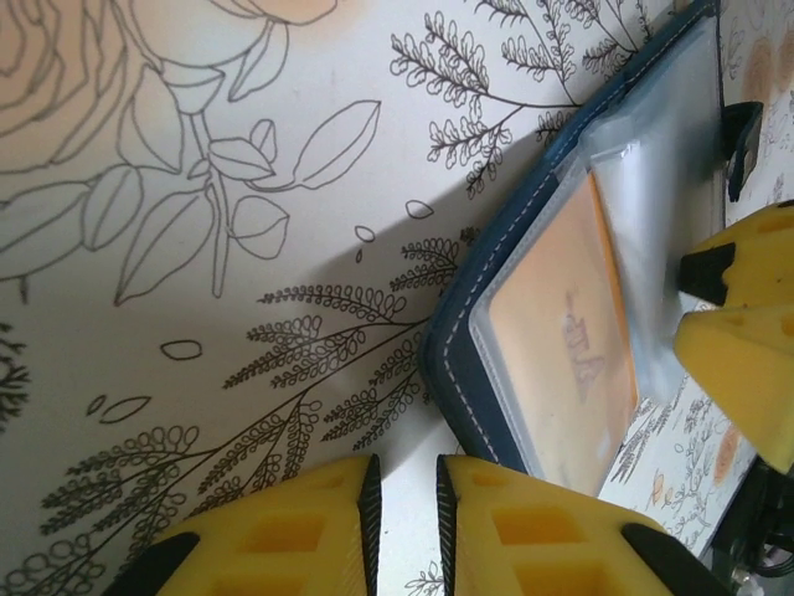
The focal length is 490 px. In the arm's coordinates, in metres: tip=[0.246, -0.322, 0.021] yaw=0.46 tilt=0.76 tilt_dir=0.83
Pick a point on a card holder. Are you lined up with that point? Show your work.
Card holder: pixel (453, 365)
Going straight down, the gripper lands at: (390, 463)
Offset right in the image ≈ 0.001 m
Offset up in the image ≈ 0.024 m
Image right, in the arm's axes = (cos(yaw), sin(yaw)) = (cos(0.46), sin(0.46)) = (0.896, 0.444)
Image up, in the arm's axes = (-sin(yaw), cos(yaw)) = (-0.444, 0.896)
Move = offset right × image right + offset up × image up = 0.001 × (0.896, 0.444) + 0.024 × (-0.444, 0.896) = (-0.010, 0.022) m
Goal = tip + move = (0.246, -0.322) + (-0.010, 0.022) = (0.236, -0.300) m
Length of the move = √((-0.010)² + 0.022²) = 0.024 m
Lined up (within 0.02 m)? 0.024 ≥ 0.02, so no
